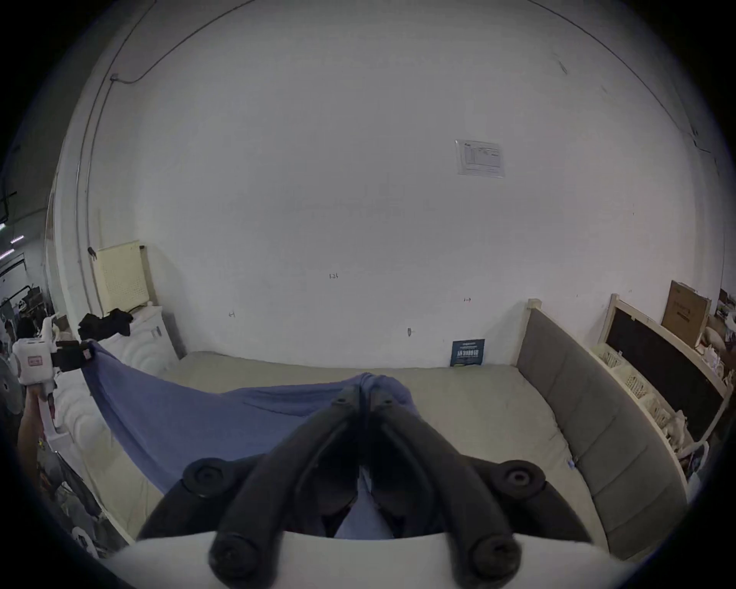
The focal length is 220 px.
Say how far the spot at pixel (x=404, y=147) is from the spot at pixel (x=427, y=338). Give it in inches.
about 34.1 in
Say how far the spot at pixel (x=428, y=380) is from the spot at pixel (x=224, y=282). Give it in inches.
about 46.2 in
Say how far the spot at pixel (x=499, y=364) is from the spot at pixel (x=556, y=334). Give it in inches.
about 15.3 in
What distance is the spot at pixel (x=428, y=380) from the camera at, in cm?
about 93.0 cm
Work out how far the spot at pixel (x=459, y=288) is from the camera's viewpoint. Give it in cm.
about 92.8 cm
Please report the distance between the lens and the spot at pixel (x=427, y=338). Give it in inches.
about 40.1 in
